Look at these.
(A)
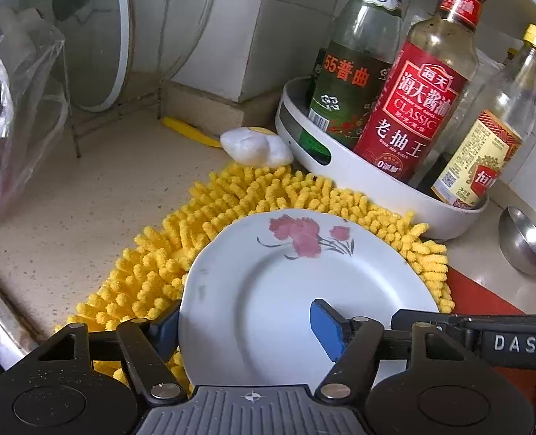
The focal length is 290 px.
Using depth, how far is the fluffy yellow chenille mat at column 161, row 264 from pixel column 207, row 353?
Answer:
67mm
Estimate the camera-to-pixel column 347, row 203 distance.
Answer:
241mm
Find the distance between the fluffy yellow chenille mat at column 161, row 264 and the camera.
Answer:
161mm
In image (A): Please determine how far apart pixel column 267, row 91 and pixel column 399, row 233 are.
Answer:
237mm
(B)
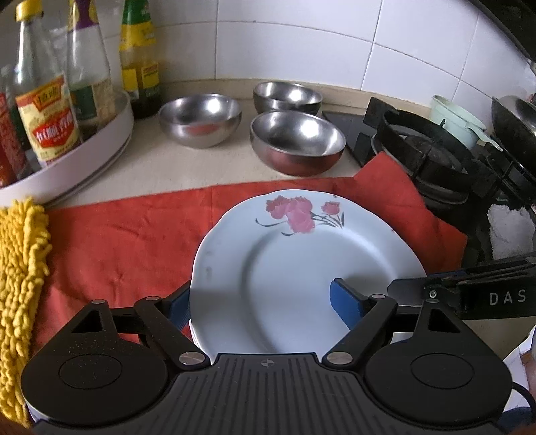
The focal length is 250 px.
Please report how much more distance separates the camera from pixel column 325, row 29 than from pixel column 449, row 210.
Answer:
74mm
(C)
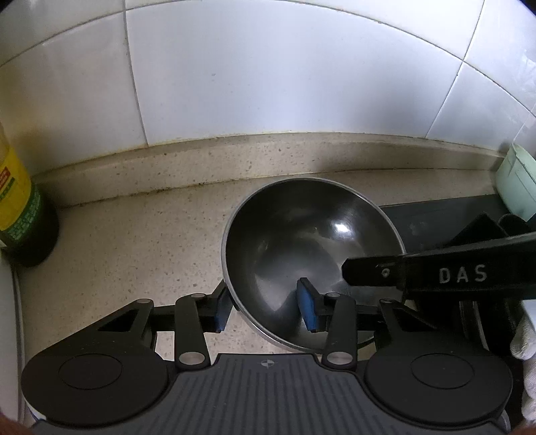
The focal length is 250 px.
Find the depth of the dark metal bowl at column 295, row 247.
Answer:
163mm
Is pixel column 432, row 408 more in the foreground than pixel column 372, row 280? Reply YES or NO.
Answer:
YES
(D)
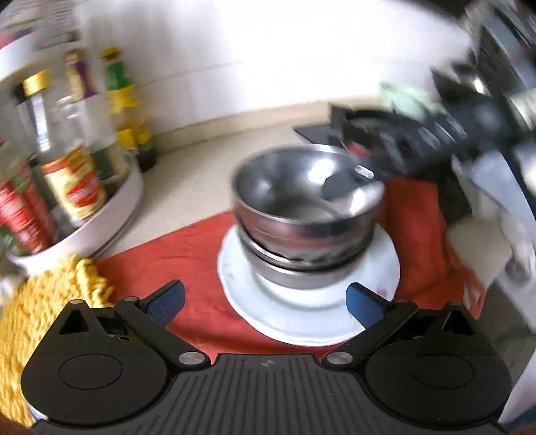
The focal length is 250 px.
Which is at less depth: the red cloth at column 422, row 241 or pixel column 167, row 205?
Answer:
the red cloth at column 422, row 241
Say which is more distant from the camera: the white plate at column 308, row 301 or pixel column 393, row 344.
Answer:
the white plate at column 308, row 301
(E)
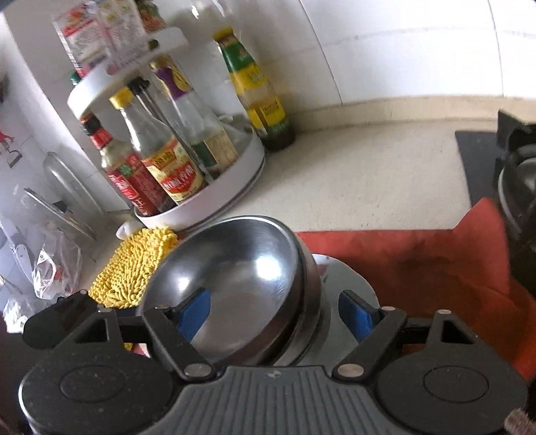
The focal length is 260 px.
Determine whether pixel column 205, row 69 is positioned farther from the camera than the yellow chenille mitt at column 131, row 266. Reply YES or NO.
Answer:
YES
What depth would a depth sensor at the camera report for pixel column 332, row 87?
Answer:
443mm
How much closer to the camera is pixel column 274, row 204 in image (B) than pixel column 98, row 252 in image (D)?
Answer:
114mm
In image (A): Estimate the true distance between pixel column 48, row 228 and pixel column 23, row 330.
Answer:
89mm
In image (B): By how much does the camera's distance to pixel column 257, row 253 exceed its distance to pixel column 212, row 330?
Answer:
44mm
